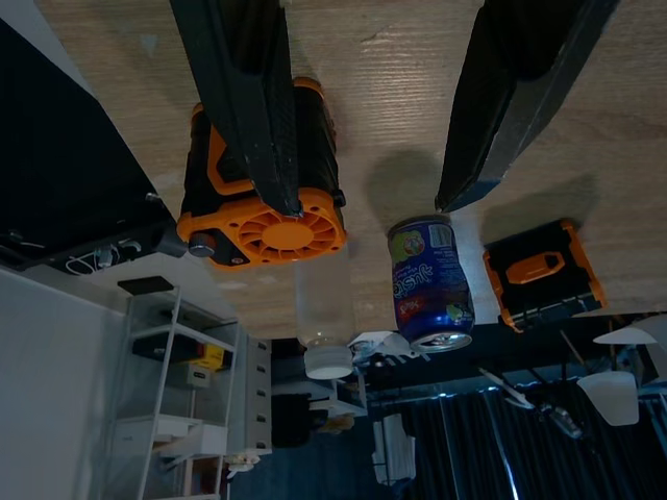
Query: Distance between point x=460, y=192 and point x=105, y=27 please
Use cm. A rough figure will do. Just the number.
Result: 16
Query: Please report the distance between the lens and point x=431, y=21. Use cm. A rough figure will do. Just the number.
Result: 17
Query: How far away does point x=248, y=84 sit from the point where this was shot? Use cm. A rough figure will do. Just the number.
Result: 7
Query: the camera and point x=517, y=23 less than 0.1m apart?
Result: Yep.
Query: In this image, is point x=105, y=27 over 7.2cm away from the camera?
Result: Yep.
